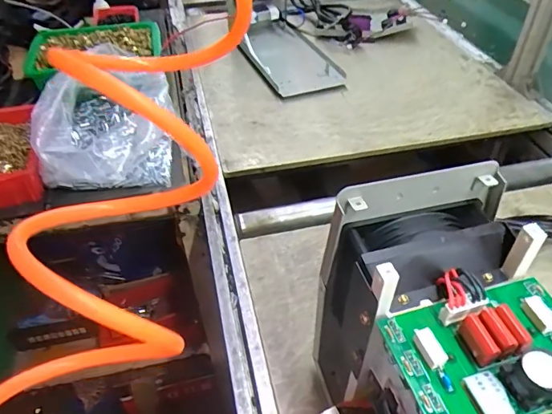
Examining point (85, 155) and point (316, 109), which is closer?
point (85, 155)

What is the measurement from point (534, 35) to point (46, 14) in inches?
40.01

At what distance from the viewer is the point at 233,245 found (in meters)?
0.634

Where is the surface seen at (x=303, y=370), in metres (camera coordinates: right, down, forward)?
(0.030, 0.177, 0.495)

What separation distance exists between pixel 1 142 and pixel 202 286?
16.08 inches

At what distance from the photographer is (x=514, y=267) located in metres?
0.336

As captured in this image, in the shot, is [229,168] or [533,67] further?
[533,67]

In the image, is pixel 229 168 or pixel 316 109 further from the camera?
pixel 316 109

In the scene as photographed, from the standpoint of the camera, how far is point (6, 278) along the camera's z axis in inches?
39.13

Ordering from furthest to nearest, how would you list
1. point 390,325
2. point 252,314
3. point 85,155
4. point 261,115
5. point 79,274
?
point 79,274 → point 261,115 → point 85,155 → point 252,314 → point 390,325

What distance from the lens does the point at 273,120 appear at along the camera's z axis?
33.56 inches

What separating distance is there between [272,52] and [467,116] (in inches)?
19.44

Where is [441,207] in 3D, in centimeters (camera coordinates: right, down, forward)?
(13.6, 0.0, 37.4)

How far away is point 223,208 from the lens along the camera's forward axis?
0.687m

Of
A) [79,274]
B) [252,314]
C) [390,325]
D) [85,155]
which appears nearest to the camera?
[390,325]

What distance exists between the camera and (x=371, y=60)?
3.404 feet

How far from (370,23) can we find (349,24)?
0.144m

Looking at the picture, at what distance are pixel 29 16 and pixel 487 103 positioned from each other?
1.011m

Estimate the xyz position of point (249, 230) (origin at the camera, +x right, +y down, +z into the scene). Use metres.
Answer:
(-0.041, 0.036, 0.702)

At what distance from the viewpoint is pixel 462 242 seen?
0.341 m

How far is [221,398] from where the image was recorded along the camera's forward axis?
3.663 ft

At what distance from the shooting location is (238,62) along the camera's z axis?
3.202 feet

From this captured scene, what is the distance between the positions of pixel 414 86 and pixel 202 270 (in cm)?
56.8
